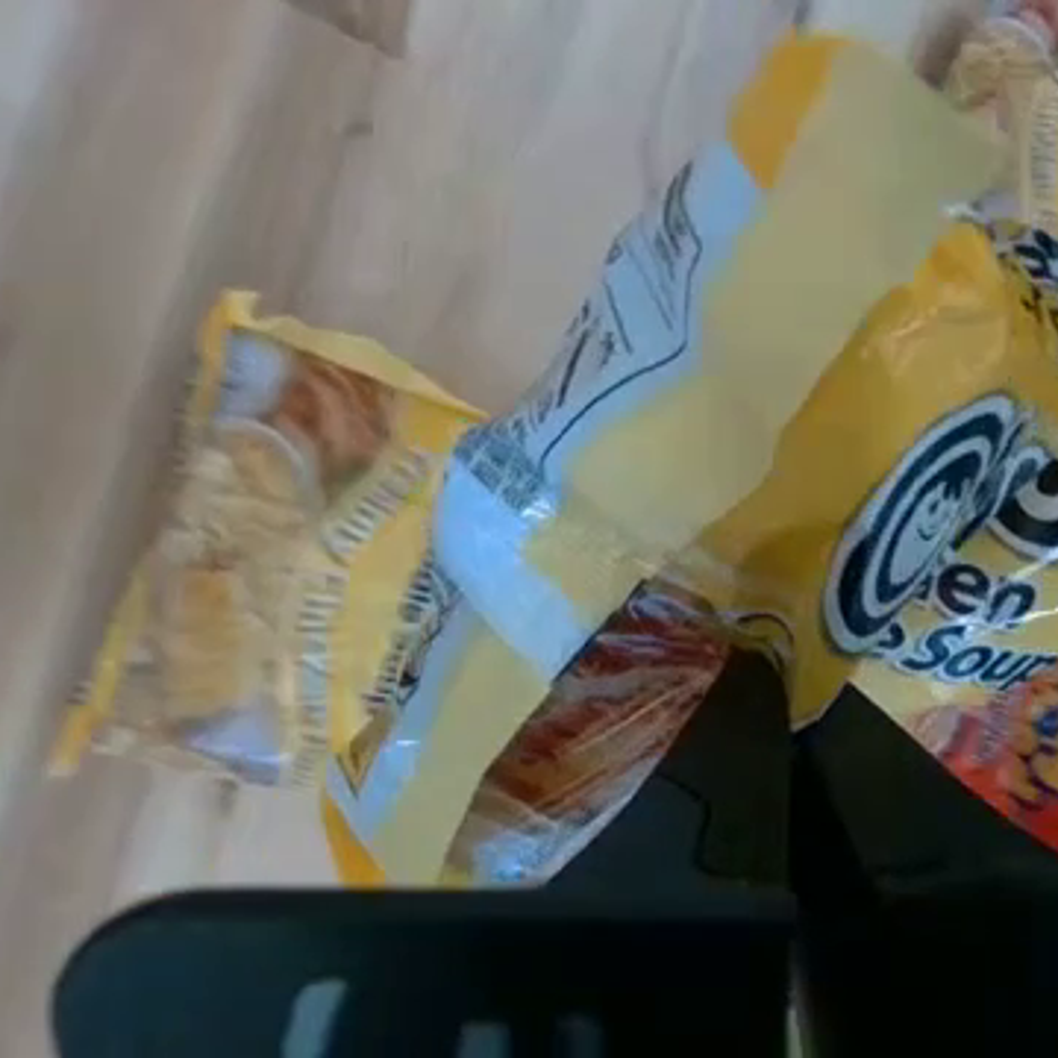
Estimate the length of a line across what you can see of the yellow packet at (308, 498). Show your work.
Physical span ≈ 12.8 cm
Opposite edges: (215, 767), (364, 340)
Span in the image = sqrt((364 - 215)^2 + (767 - 340)^2) = 452 px
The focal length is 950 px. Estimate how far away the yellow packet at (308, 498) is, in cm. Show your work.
Distance from the camera = focal length * physical span / span in the image = 950 * 12.8 / 452 = 26.9 cm
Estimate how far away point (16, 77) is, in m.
0.249
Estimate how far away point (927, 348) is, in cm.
9.1
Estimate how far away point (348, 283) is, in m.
0.295
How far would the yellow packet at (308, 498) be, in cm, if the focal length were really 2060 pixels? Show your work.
Distance from the camera = focal length * physical span / span in the image = 2060 * 12.8 / 452 = 58.3 cm
